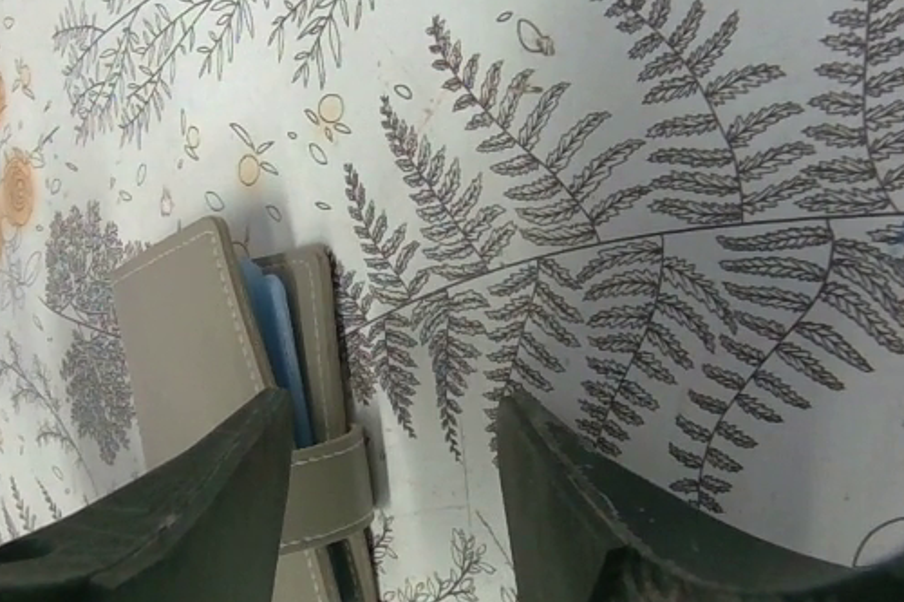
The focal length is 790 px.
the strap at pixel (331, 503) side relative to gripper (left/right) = left
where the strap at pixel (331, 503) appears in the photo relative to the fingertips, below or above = below
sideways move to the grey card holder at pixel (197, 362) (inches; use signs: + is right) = -2
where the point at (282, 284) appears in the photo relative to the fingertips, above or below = above
